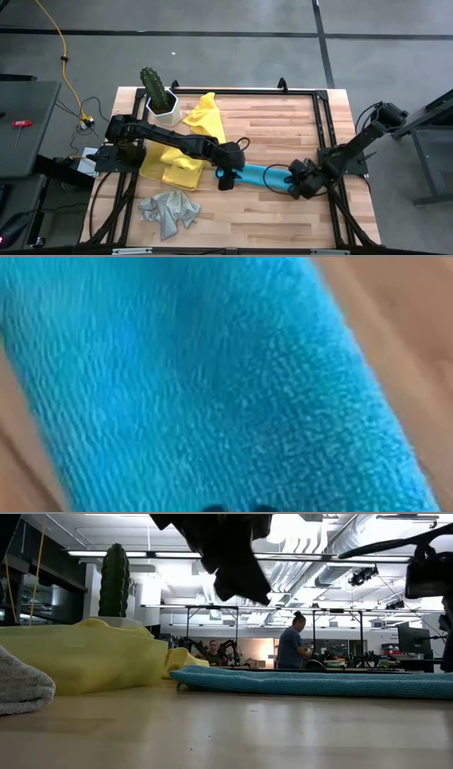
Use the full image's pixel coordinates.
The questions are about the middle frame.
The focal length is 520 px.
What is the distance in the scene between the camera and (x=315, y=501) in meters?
0.132

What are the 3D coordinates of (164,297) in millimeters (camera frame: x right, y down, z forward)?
(-18, -25, 151)

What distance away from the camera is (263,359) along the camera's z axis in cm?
14.2

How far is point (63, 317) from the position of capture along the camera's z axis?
0.153 meters

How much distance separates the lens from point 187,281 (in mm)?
150

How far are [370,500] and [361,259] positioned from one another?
0.214 ft

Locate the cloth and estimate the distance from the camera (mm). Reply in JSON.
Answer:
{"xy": [199, 340], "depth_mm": 146}

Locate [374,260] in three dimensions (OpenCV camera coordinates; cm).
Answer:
(4.0, -3.3, 14.8)

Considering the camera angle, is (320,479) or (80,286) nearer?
(320,479)

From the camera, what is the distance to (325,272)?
0.149 m

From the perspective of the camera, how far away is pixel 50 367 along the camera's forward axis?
0.151 m

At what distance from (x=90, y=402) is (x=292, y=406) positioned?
0.057m

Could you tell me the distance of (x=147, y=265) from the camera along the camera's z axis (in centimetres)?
15.3

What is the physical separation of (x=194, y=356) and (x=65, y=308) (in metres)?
0.042

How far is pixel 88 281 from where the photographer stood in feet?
0.507

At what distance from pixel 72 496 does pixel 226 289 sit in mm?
73
